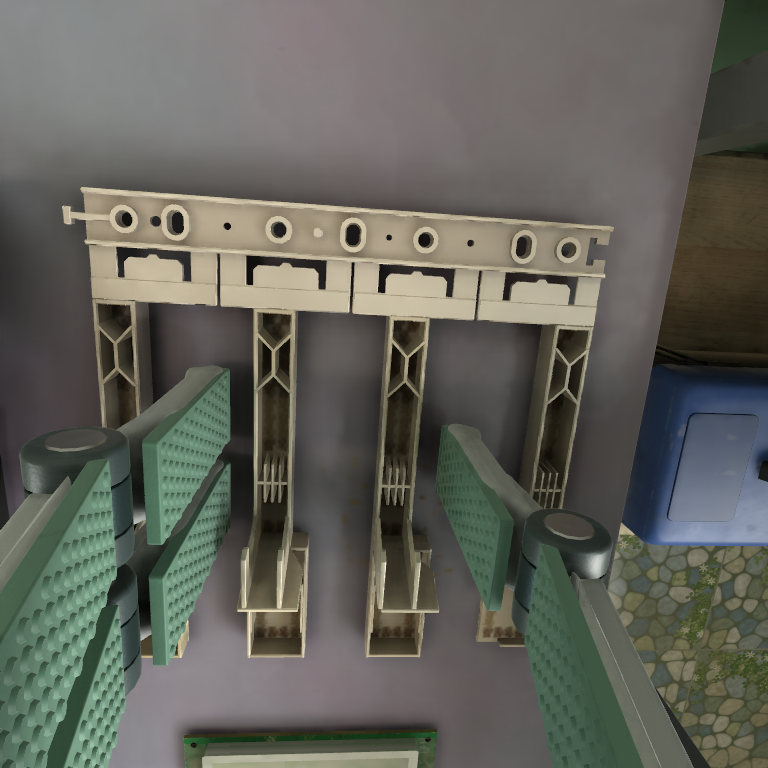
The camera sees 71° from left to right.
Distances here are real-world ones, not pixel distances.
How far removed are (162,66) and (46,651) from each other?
16.3cm

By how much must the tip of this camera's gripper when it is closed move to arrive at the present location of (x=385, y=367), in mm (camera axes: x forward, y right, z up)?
(13, 16, 37)

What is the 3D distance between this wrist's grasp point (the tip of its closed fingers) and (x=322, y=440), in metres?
0.031

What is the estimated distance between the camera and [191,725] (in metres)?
0.232

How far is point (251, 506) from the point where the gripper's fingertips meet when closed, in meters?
0.052

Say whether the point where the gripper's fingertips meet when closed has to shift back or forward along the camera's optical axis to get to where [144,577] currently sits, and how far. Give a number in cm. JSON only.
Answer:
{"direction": "back", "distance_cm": 3.6}

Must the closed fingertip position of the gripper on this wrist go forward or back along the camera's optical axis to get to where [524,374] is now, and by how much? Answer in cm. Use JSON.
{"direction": "forward", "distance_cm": 2.8}

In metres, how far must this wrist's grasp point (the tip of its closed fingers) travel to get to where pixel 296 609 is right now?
0.045

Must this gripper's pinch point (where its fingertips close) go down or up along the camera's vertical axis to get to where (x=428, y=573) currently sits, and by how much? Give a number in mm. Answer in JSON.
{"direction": "down", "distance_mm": 37}

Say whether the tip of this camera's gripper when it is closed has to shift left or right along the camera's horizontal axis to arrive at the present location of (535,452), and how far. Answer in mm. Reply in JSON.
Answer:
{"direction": "right", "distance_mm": 71}

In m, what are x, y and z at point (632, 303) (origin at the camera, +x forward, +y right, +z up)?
(0.196, 0.091, 0.029)

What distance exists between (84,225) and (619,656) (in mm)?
189

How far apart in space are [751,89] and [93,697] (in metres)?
0.443

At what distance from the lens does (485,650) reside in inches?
9.20

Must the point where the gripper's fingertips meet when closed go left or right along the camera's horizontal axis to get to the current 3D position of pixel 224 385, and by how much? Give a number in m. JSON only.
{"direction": "left", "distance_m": 0.037}

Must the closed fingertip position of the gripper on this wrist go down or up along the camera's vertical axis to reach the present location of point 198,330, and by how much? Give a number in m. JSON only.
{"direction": "up", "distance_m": 0.050}

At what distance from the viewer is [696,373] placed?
580 mm

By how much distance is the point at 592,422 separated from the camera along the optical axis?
0.208 meters

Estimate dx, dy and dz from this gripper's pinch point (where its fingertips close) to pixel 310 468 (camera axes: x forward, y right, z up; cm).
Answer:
(3.2, -1.2, -0.1)

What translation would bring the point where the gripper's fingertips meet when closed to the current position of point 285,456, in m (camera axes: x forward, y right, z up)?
(0.027, -0.021, 0.004)
